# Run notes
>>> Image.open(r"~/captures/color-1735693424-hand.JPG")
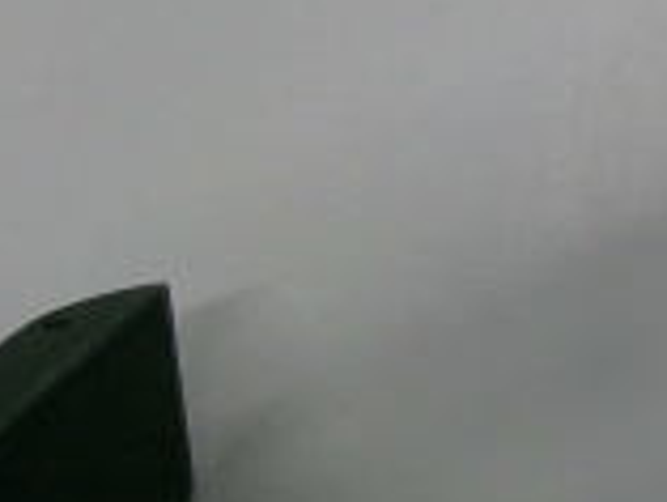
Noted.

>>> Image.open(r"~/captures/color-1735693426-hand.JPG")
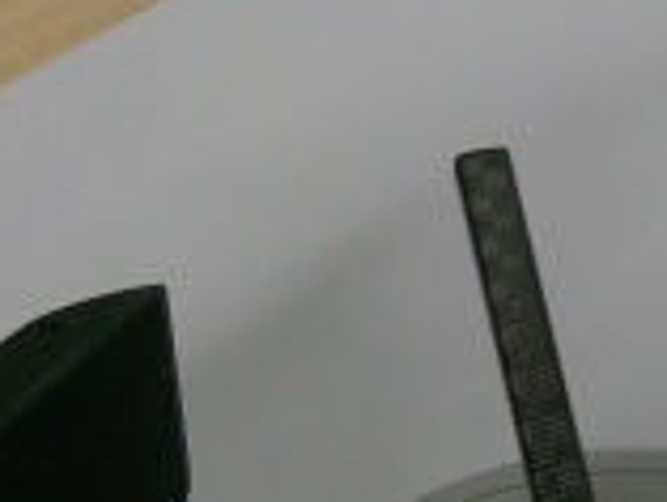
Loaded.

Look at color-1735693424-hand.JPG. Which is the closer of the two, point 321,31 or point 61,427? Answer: Point 61,427
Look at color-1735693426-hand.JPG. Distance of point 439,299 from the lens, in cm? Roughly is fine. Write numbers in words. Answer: Eighteen centimetres
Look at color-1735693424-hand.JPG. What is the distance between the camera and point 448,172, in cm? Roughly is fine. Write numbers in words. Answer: Twelve centimetres
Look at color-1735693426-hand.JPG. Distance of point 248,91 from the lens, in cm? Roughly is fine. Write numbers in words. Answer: Twenty centimetres
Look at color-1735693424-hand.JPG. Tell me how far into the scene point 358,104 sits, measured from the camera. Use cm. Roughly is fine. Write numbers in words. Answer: Twelve centimetres
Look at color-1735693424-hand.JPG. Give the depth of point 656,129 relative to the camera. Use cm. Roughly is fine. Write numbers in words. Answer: Eleven centimetres
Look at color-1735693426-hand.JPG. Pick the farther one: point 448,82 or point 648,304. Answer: Point 448,82
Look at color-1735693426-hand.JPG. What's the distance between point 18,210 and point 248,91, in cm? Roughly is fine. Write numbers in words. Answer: Five centimetres
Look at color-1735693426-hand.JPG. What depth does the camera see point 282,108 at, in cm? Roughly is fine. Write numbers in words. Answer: Twenty centimetres
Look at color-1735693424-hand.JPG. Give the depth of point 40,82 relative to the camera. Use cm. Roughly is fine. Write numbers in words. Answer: Fourteen centimetres
